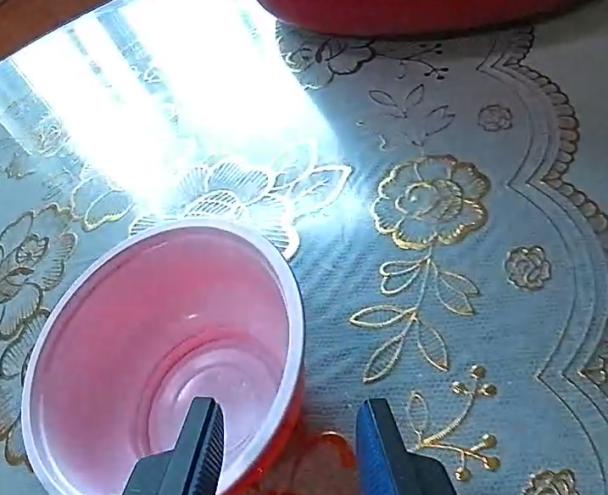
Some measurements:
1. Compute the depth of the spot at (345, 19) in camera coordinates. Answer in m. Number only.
0.324
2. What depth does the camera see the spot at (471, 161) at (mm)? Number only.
245
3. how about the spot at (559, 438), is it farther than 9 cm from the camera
Yes
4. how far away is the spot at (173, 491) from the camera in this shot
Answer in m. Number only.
0.082
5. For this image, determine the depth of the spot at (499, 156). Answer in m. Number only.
0.240
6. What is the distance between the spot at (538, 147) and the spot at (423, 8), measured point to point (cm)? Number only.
12.2
